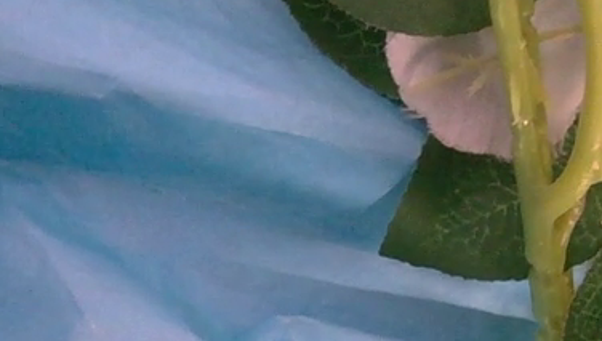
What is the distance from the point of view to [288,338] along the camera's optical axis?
4.03 inches

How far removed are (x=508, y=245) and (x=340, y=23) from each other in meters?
0.041

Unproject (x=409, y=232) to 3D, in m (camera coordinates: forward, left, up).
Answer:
(0.105, -0.017, -0.010)

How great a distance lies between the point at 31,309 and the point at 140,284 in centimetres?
1.3

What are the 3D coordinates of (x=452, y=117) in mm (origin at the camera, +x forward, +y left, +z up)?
(98, -22, 8)

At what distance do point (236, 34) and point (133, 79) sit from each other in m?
0.015

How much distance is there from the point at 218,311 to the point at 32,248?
0.025 metres

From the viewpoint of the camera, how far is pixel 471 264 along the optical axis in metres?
0.104

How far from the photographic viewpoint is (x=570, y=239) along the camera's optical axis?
0.309ft

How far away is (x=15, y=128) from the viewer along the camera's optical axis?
9.0 centimetres

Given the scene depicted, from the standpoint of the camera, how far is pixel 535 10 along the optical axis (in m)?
0.087

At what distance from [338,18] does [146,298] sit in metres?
0.046

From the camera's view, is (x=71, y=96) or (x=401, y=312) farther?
(x=401, y=312)

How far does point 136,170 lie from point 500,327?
2.65 inches

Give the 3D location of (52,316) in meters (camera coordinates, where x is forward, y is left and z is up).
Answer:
(0.087, 0.029, -0.018)

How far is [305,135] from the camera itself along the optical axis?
10.3cm

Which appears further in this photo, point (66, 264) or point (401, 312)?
point (401, 312)

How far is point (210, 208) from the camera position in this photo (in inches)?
3.92

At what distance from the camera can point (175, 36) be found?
9.6 centimetres

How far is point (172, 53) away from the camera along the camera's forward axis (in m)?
0.096
